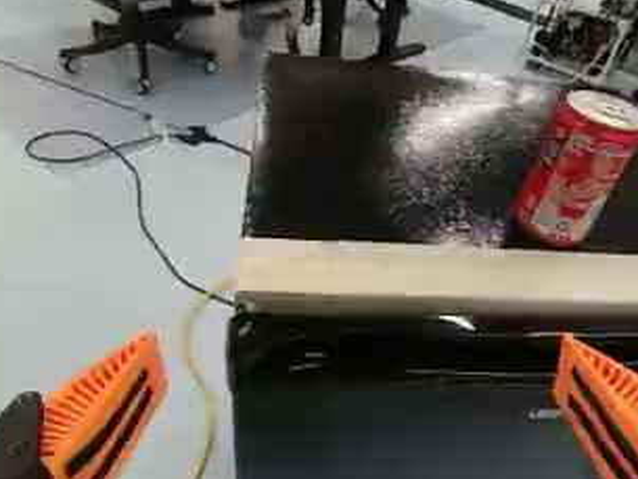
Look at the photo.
Between the red drink can at (580, 168) and pixel (76, 344), the more distant from the lens is pixel (76, 344).
Between the pale strip at (507, 279) and pixel (358, 99), the more distant from the lens is pixel (358, 99).
Between pixel (197, 132) and pixel (151, 262), the more distant from the lens is pixel (197, 132).
Between pixel (530, 415) and pixel (208, 360), the more distant from the lens is pixel (208, 360).
The z-distance from the camera to pixel (360, 201) is 40.5 cm.
The straight-line distance between the pale strip at (507, 279) and the red drink can at (580, 168) is 9.0 cm.
